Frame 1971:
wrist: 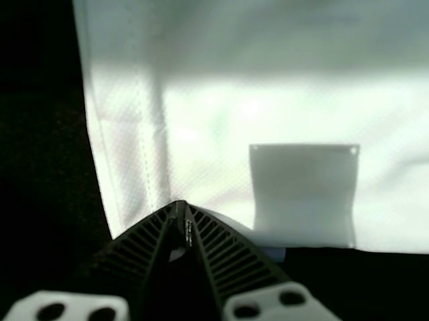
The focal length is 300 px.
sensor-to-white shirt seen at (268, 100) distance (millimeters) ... 115
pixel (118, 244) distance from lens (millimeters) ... 98
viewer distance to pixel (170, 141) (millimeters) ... 122
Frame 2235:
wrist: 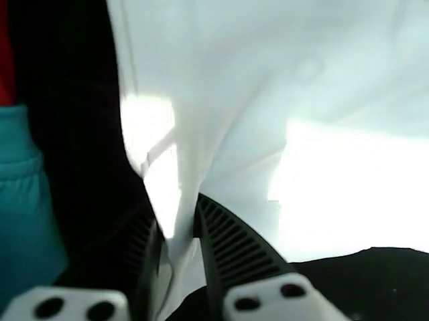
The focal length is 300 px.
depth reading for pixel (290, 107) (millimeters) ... 156
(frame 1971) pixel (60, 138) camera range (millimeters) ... 128
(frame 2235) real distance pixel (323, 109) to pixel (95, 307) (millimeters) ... 132
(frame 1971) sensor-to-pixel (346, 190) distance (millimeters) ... 124
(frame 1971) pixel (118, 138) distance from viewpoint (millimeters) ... 120
